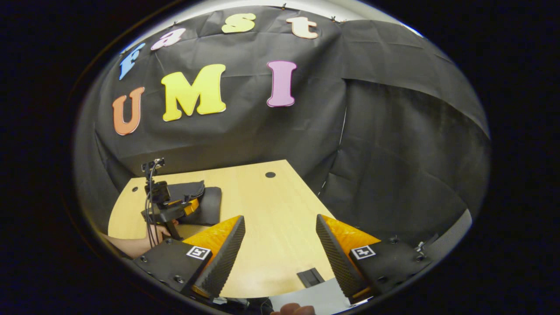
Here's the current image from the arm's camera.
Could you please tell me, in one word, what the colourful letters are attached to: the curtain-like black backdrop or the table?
Backdrop
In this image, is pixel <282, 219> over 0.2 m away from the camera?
yes
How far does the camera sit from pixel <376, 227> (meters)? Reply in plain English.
Measured from the camera, pixel <376, 227> is 0.730 m away.
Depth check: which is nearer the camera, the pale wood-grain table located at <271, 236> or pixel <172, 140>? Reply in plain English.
Out of the pale wood-grain table located at <271, 236> and pixel <172, 140>, closest to the camera is the pale wood-grain table located at <271, 236>.
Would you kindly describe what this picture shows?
A wide-angle view shows a gripper with black and orange fingers facing a pale wooden table, with another dark device on the left and colourful letters spelling "Fast UMI" on a black backdrop.
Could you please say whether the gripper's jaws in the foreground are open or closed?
The gripper's jaws are open.
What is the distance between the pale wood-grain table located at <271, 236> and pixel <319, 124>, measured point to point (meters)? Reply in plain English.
Pixel <319, 124> lies at a distance from the pale wood-grain table located at <271, 236> of about 0.737 m.
